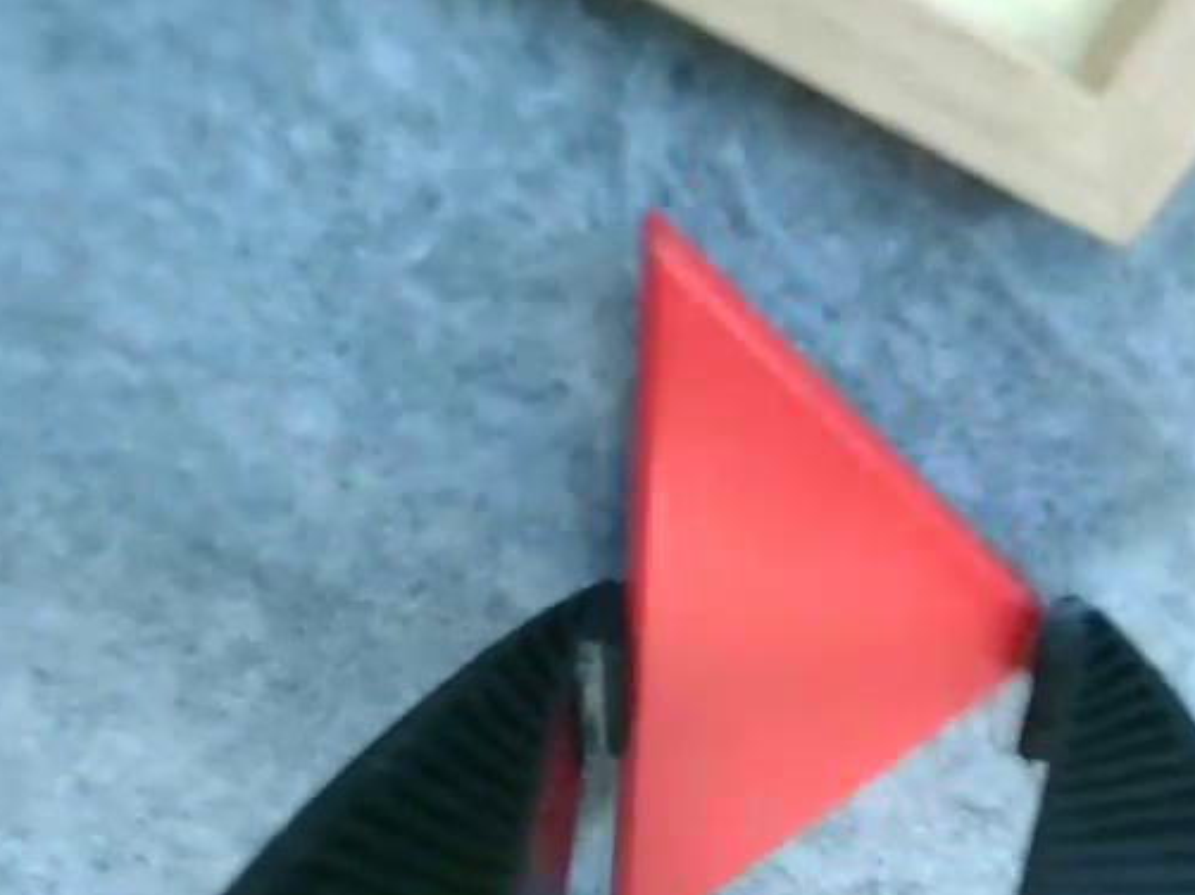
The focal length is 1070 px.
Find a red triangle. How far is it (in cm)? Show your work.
Location: (820, 617)
Opposite edges: (630, 581), (1032, 600)
Span in the image = √((1032 − 630)² + (600 − 581)²) = 402 px
True span ≈ 4.2 cm
Depth = focal length × true span / span in the image = 1070 × 4.2 / 402 = 11.2 cm
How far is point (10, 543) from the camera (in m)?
0.124
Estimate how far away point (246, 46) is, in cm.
9.4
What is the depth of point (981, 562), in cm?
10.9
